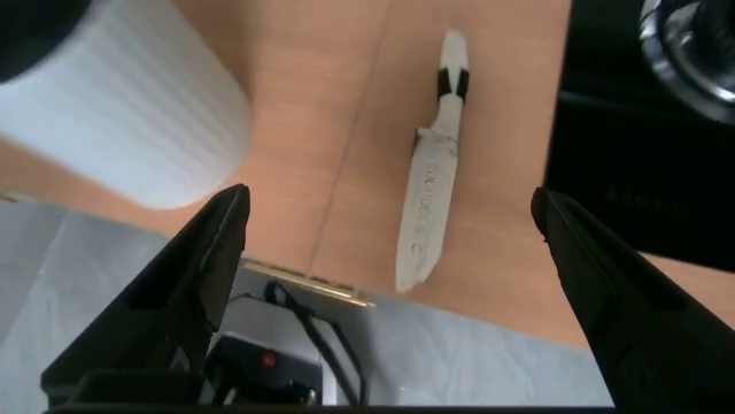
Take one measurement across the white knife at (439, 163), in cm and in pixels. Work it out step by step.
Physical size ≈ 4.0 cm
Endpoints: (413, 159), (455, 166)
Size in pixels = √((455 − 413)² + (166 − 159)²) = 43 px
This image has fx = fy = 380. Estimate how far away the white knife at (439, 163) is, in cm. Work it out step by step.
Depth = focal length × physical size / size in pixels = 380 × 4.0 / 43 = 35.3 cm
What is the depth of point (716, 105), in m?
0.360
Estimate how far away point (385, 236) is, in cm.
35.9
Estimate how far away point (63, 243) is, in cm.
126.7
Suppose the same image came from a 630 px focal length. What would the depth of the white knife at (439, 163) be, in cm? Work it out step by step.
Depth = focal length × physical size / size in pixels = 630 × 4.0 / 43 = 58.6 cm
